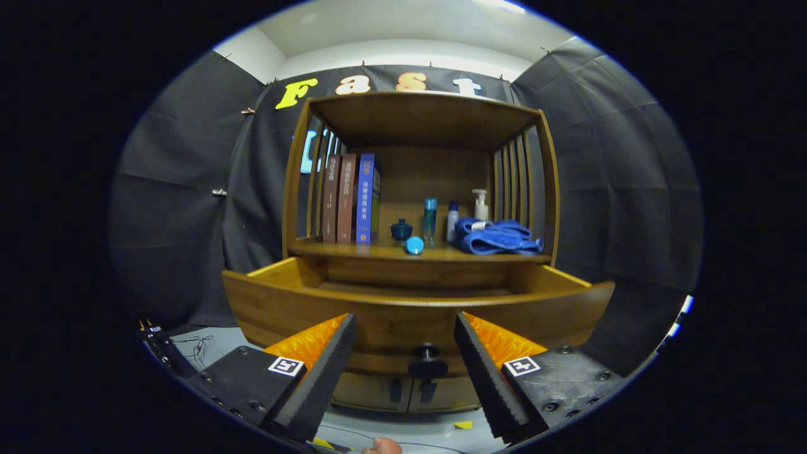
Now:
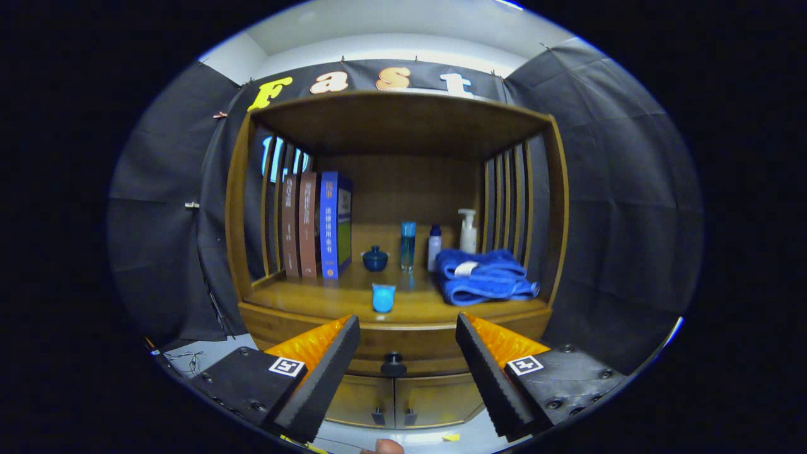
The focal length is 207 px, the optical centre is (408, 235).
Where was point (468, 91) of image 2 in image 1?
[479, 94]
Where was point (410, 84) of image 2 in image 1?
[426, 88]
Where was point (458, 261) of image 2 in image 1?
[473, 221]
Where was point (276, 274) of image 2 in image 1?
[315, 236]
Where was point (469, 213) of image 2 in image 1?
[481, 192]
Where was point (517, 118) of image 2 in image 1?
[515, 112]
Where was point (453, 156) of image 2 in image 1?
[467, 148]
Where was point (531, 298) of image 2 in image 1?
[537, 254]
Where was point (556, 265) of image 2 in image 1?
[552, 221]
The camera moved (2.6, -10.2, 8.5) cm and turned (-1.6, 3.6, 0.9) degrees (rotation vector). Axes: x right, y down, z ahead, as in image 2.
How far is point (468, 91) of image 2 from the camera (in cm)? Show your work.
Same point in image 1: (479, 94)
Lens distortion: too large to triangulate
Depth by eye ≈ 92.0 cm
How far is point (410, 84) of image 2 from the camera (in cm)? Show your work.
Same point in image 1: (426, 88)
Lens distortion: too large to triangulate
Depth by eye ≈ 89.1 cm
